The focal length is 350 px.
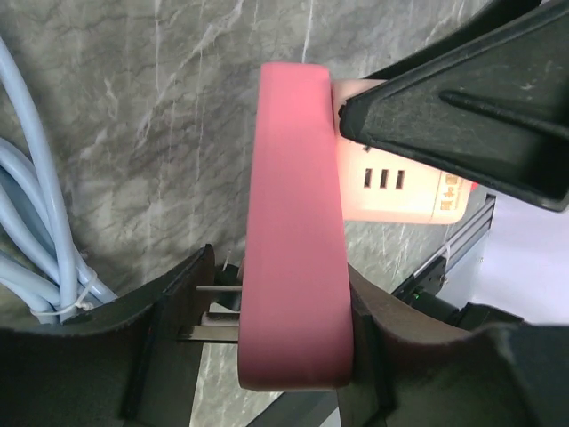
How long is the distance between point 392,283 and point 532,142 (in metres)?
0.377

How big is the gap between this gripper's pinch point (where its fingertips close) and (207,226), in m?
0.101

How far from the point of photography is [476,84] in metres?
0.113

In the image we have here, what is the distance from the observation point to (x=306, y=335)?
9.0 centimetres

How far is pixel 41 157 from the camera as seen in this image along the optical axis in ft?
0.473

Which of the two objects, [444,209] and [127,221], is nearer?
[444,209]

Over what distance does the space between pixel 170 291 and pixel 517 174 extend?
0.121 m

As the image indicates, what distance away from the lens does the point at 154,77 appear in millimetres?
185

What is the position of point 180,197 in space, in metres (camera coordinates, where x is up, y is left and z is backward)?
(0.012, 0.065, -0.218)

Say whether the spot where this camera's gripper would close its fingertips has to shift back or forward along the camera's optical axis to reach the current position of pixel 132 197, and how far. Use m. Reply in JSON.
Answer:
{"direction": "forward", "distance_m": 0.049}

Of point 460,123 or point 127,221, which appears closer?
point 460,123

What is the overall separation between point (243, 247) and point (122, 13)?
0.165 metres

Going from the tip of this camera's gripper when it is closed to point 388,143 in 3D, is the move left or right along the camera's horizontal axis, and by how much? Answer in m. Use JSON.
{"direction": "right", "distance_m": 0.044}

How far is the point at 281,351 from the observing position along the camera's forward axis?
0.289ft

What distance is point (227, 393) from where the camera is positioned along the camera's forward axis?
0.314 meters

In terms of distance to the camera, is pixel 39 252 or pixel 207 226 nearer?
pixel 39 252

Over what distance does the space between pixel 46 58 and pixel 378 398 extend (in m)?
0.183

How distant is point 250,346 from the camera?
0.089 meters

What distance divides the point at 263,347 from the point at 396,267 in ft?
1.328

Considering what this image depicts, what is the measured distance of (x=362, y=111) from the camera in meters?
0.122

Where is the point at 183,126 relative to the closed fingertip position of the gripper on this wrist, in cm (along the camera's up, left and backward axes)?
(7.0, 5.3, -5.5)

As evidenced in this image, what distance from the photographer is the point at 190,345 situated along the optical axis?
112 millimetres

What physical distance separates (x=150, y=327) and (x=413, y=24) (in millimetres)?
344

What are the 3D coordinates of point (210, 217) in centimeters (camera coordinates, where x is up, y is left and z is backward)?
(-0.1, 5.0, -23.8)

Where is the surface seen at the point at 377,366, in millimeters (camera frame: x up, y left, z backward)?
(-30, -19, -70)

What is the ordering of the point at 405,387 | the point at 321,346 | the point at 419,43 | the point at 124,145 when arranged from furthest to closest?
1. the point at 419,43
2. the point at 124,145
3. the point at 321,346
4. the point at 405,387

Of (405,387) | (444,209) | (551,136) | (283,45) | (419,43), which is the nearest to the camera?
(405,387)
